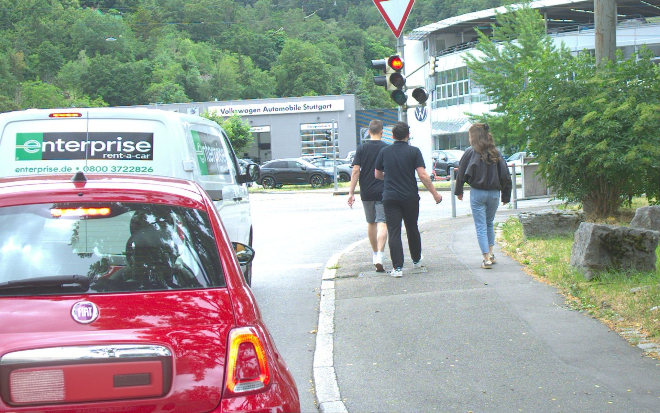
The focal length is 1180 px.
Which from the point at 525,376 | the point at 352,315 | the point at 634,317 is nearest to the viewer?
the point at 525,376

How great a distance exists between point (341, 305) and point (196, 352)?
7392mm

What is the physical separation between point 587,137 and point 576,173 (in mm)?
654

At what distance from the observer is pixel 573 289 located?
36.1 feet

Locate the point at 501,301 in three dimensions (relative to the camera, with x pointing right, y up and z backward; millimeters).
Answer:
(1604, -905, -10870)

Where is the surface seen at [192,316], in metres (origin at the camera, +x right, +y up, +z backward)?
(-0.49, -0.41, -4.29)

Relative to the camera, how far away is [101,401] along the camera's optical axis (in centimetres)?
411

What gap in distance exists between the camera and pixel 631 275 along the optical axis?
11034mm

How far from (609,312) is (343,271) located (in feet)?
16.8

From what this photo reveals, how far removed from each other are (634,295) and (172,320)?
6942 millimetres

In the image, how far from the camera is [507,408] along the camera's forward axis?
6832 mm

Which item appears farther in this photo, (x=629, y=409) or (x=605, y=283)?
(x=605, y=283)

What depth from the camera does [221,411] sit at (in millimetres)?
4131

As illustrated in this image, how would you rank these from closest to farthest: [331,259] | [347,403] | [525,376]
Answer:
1. [347,403]
2. [525,376]
3. [331,259]

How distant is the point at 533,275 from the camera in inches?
504

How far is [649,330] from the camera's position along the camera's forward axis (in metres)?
9.08

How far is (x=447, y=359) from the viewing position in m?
8.46

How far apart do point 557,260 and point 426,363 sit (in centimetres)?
561

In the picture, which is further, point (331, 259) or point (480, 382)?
point (331, 259)

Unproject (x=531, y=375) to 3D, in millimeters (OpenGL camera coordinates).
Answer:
(1355, -1142, -7836)

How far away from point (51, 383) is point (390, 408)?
3377 mm

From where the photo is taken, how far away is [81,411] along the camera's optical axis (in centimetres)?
404

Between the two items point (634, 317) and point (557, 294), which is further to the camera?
point (557, 294)
